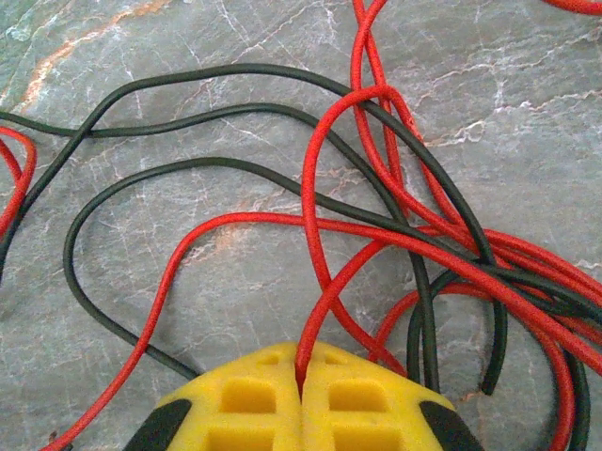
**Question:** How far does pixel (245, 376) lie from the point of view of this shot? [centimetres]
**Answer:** 7 centimetres

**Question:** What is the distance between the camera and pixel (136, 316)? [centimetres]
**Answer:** 13 centimetres

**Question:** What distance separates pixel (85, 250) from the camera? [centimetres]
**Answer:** 14 centimetres

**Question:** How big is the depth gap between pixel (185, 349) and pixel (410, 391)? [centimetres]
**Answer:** 6 centimetres

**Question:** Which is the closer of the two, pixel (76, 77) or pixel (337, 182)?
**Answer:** pixel (337, 182)

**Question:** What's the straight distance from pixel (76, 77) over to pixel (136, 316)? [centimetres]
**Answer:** 10 centimetres

